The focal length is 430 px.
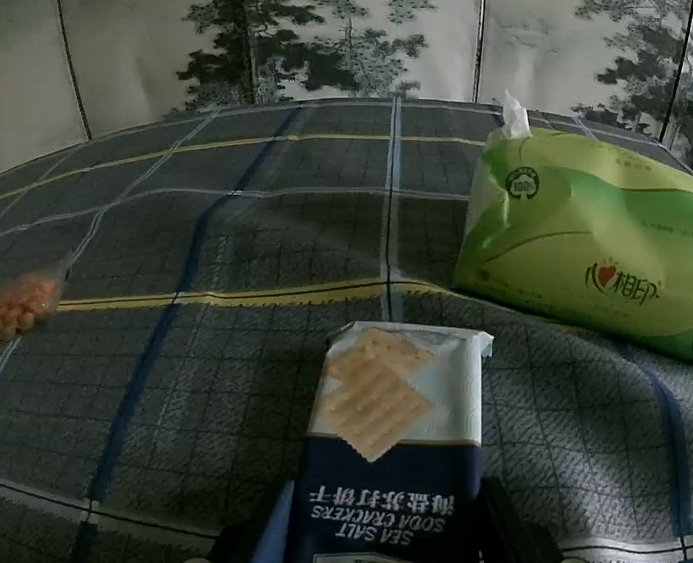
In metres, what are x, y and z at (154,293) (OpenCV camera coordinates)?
(-0.098, 0.002, 0.204)

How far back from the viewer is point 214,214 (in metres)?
0.251

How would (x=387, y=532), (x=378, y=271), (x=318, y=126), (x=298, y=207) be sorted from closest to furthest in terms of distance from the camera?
1. (x=387, y=532)
2. (x=378, y=271)
3. (x=298, y=207)
4. (x=318, y=126)

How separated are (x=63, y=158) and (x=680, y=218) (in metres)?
0.618

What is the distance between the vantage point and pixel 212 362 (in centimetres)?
16.4

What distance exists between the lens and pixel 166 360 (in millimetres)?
167

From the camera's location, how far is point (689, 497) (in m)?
0.099

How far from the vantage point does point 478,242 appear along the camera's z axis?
16.6cm

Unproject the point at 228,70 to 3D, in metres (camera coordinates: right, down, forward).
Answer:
(-0.266, -0.486, 0.861)

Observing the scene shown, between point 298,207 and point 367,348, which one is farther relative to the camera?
point 298,207

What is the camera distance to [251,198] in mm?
274

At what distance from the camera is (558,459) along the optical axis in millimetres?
117

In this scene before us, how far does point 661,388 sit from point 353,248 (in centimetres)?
15.7

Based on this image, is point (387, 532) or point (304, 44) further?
point (304, 44)

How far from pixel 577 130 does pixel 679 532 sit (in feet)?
1.382

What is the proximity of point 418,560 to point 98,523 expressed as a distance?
107mm

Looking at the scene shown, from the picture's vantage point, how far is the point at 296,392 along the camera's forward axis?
149 mm

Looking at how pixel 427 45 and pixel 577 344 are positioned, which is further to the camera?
pixel 427 45

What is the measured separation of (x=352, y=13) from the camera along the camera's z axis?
0.790m

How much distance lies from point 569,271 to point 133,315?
195 millimetres

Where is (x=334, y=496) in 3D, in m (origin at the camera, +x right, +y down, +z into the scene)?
(-0.004, 0.056, 0.102)

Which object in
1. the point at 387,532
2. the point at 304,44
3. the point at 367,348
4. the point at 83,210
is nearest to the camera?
the point at 387,532

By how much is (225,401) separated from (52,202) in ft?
1.090
